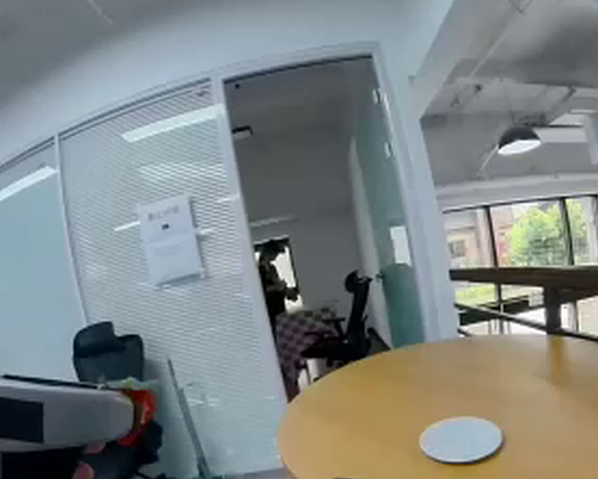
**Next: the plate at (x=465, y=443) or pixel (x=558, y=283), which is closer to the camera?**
plate at (x=465, y=443)

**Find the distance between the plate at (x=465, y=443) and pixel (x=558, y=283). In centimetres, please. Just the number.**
80

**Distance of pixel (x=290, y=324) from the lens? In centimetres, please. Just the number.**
329

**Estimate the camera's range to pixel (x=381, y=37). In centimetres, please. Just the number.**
188

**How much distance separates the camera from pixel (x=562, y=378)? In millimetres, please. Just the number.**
589

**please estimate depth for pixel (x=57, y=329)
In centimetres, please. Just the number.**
186

